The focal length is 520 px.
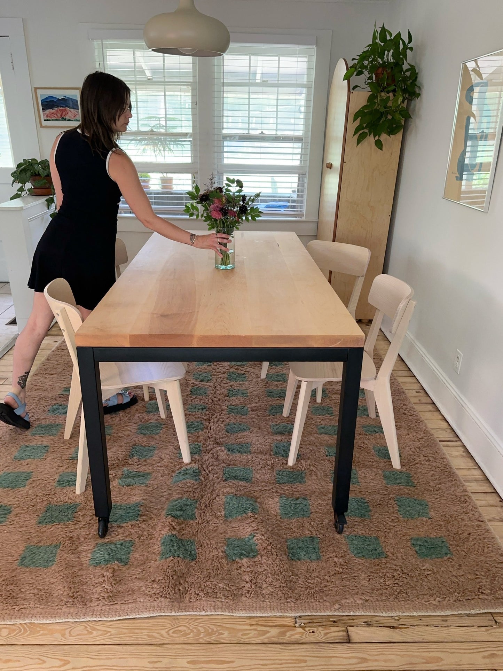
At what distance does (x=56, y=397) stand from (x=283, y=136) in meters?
2.78

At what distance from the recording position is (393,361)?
213 cm

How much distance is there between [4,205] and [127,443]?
201 centimetres

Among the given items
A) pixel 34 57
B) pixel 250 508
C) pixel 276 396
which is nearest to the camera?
pixel 250 508

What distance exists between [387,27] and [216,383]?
313 centimetres

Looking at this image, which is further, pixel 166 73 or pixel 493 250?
pixel 166 73

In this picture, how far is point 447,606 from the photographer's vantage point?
1.65m

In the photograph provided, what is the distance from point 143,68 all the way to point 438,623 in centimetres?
413

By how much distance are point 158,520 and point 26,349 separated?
113 centimetres

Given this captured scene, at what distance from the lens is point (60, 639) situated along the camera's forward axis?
1540mm

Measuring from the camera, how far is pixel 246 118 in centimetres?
421

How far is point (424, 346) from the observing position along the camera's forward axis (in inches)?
127

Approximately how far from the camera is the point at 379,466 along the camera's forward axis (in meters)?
2.32

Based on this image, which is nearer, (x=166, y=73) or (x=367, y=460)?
(x=367, y=460)

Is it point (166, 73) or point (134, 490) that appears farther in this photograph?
point (166, 73)

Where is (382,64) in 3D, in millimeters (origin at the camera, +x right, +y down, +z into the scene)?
(846, -1743, 3350)

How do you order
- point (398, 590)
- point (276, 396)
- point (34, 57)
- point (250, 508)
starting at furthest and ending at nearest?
1. point (34, 57)
2. point (276, 396)
3. point (250, 508)
4. point (398, 590)

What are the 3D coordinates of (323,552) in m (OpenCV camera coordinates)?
(0.26, 0.76, 1.83)

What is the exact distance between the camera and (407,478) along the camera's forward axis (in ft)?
7.36

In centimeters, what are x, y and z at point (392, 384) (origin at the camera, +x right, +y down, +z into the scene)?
(85, 30, 314)

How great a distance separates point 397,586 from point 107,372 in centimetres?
132

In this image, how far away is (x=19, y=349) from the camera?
99.2 inches

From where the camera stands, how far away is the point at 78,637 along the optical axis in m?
1.55
